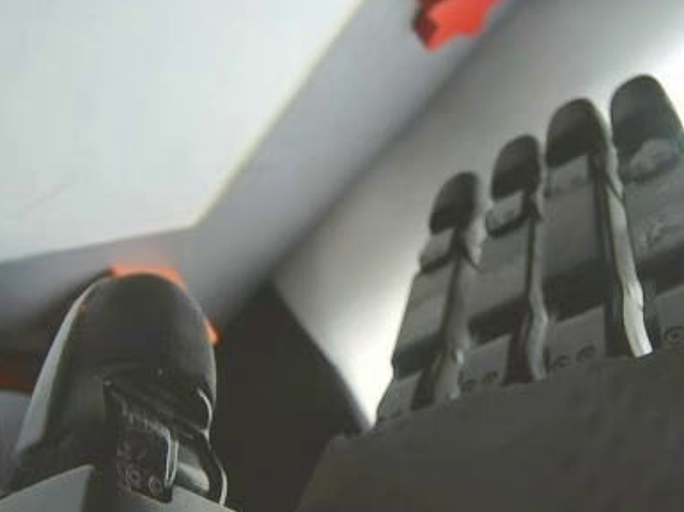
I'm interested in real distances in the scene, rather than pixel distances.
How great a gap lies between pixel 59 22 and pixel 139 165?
0.091 m

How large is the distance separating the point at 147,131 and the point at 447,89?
8.66 inches

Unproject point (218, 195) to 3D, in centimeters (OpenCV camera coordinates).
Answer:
(-6.7, -3.3, 34.4)

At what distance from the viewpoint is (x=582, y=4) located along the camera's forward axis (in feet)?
1.115

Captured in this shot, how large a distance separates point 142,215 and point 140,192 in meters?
0.023

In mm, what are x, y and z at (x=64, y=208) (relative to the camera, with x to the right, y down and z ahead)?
(-114, -20, 268)

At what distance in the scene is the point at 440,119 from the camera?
41.1 centimetres

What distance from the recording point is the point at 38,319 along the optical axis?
338 millimetres

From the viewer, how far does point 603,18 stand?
0.335m

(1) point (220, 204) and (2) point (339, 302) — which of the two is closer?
(1) point (220, 204)

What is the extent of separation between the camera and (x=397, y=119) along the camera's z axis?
40.5cm

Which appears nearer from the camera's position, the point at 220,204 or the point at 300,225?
the point at 220,204

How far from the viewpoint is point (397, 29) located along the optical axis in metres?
0.303

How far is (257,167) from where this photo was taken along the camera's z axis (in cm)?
34.2

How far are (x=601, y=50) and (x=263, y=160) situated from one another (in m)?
0.215

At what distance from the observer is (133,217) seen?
12.19 inches

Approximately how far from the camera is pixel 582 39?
13.55 inches

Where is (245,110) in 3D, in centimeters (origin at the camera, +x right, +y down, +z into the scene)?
(-4.4, -6.8, 28.6)

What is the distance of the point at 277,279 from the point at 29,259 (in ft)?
0.867

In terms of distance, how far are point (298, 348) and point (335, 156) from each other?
0.213 metres
